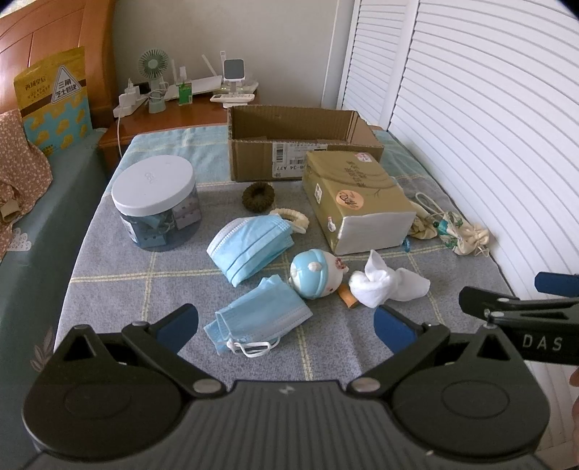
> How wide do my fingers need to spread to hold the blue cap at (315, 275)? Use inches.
Approximately 1.9 in
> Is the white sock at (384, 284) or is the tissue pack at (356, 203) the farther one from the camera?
The tissue pack
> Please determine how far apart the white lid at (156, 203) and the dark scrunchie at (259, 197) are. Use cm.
Approximately 14.7 cm
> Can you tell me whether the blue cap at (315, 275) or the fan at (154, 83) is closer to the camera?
The blue cap
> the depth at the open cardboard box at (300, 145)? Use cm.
Approximately 34.3 cm
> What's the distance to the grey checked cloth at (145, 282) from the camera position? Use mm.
Approximately 257 mm
